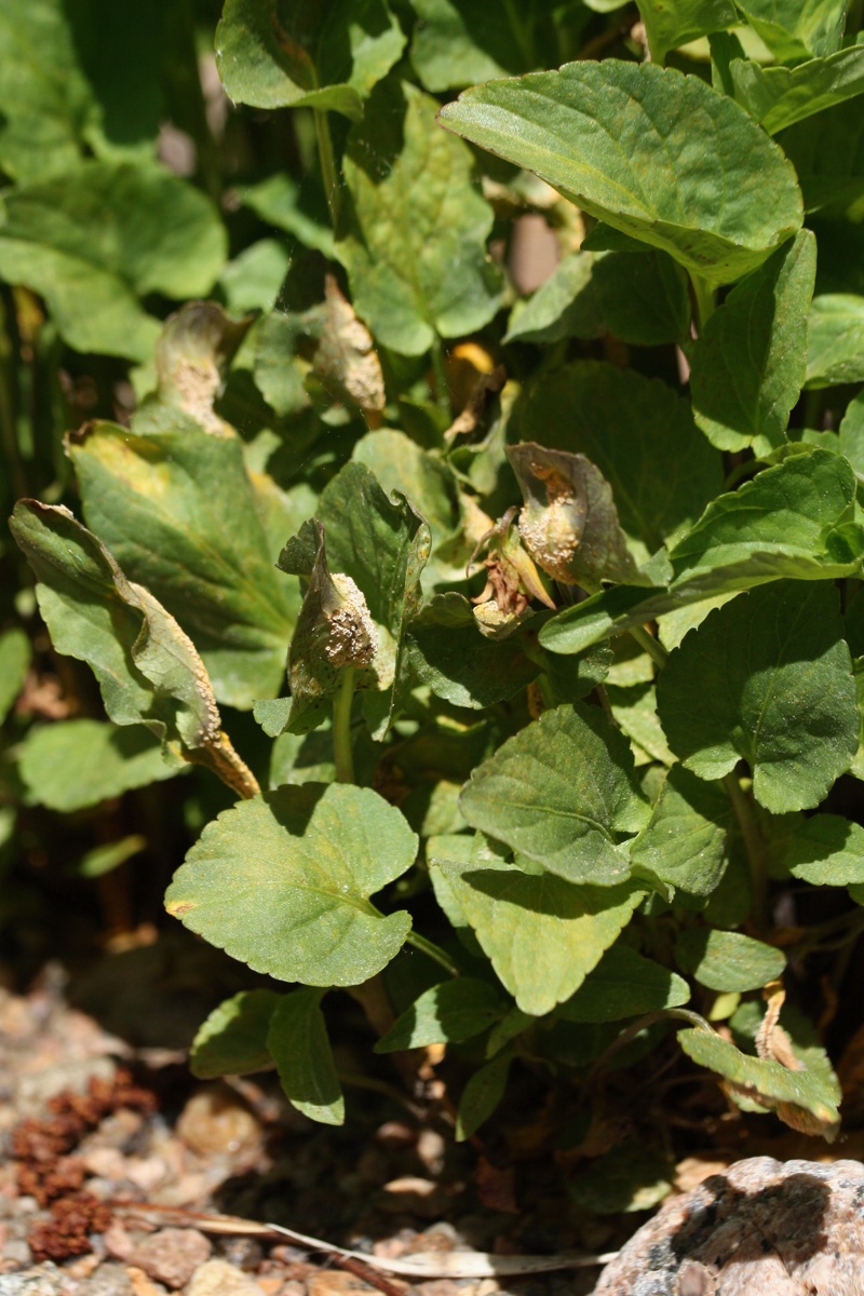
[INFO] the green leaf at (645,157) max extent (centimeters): 3.8
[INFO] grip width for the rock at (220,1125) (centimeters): 0.9
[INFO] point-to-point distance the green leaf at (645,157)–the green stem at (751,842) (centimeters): 7.6
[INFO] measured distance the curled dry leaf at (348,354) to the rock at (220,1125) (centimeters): 10.2
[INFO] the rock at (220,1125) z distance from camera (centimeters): 26.2
